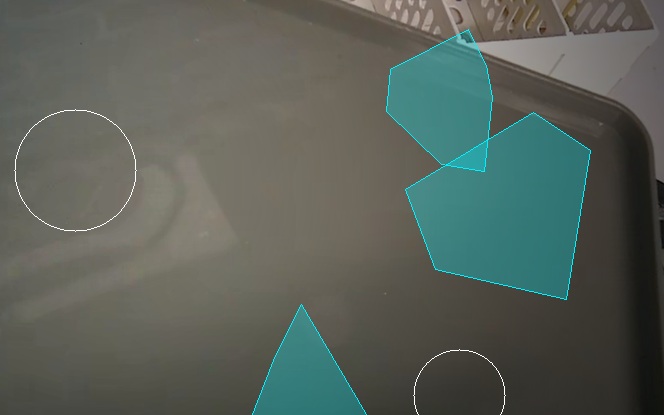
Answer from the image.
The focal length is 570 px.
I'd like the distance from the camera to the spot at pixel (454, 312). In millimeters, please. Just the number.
127

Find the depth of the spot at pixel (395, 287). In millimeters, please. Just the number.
128

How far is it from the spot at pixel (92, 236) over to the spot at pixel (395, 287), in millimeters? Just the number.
58

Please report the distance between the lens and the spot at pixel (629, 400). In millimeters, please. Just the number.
123

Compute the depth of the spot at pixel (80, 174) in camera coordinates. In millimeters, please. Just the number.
132

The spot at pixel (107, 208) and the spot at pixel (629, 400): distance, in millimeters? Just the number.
119

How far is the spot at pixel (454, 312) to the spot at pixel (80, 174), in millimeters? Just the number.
78

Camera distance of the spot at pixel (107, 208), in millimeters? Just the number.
129

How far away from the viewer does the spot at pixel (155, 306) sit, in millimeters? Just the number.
123

